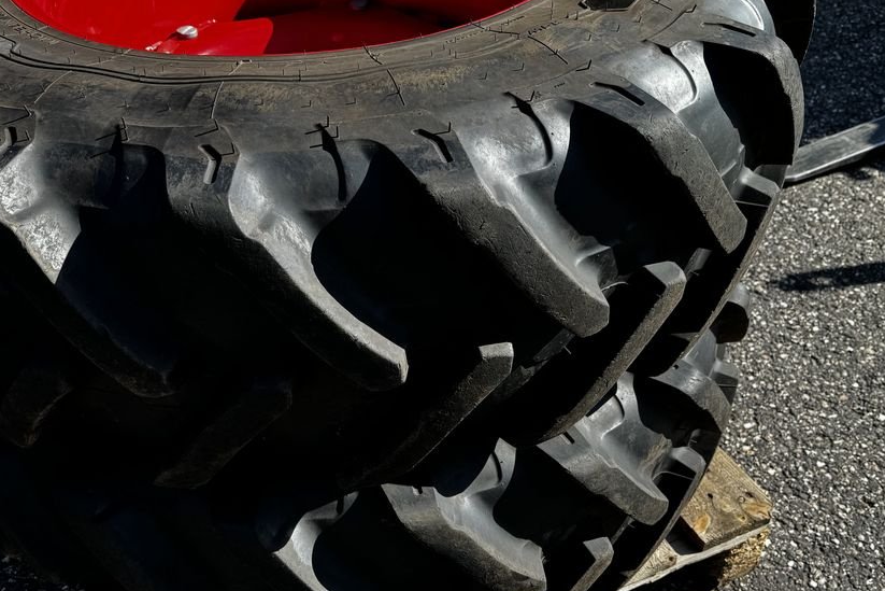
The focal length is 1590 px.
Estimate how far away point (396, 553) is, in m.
2.015
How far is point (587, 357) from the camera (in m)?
1.928
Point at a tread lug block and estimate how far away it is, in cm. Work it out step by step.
Location: (90, 252)
Endpoints: (39, 136), (150, 396)
Size in pixels = √((150 - 39)² + (396 - 136)²) = 283 px
Actual size ≈ 30.8 cm
Distance from the camera = focal length · actual size / size in pixels = 1590 · 30.8 / 283 = 173.0 cm
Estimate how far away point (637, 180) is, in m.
1.812
